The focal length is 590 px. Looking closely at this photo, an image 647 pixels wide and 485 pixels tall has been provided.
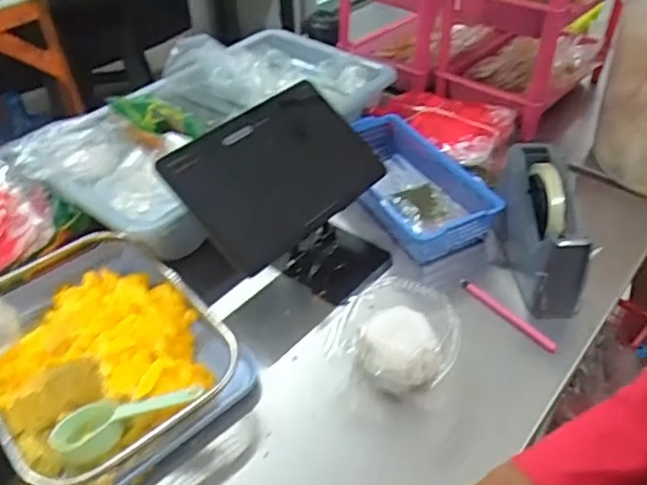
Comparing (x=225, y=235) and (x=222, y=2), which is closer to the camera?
(x=225, y=235)

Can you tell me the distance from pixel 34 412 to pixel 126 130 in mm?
370

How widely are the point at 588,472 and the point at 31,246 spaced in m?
0.605

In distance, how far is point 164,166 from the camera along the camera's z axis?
624 mm

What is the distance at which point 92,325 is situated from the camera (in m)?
0.607

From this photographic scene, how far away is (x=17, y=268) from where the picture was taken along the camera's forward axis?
0.678m

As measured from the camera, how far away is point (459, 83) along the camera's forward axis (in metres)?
0.925

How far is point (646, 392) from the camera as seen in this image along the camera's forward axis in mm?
377

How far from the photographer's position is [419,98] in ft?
3.027

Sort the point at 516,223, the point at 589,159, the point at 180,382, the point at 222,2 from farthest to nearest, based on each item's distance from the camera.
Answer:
the point at 222,2, the point at 589,159, the point at 516,223, the point at 180,382

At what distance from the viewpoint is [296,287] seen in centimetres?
69.9

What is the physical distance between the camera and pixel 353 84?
0.891 metres

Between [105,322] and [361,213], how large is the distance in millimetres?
364

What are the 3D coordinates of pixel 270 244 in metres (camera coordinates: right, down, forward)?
(-0.060, 0.002, 0.665)

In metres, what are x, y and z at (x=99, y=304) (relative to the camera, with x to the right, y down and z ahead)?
(-0.236, 0.065, 0.621)

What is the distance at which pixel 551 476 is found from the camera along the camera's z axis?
0.354m

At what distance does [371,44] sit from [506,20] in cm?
28.5

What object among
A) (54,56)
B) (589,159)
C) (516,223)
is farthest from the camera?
(54,56)

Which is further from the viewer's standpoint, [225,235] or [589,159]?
[589,159]

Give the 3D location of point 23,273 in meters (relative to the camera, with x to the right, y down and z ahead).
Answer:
(-0.337, 0.035, 0.664)

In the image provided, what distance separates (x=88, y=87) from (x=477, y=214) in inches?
75.60

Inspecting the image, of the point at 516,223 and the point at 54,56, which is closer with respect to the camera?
the point at 516,223

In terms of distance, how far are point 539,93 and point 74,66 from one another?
1776mm
